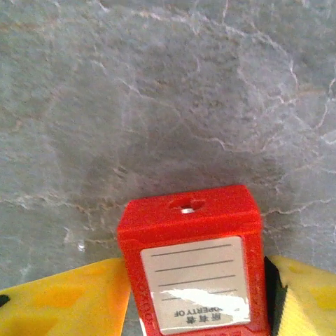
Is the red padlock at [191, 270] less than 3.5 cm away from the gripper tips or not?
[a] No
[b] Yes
b
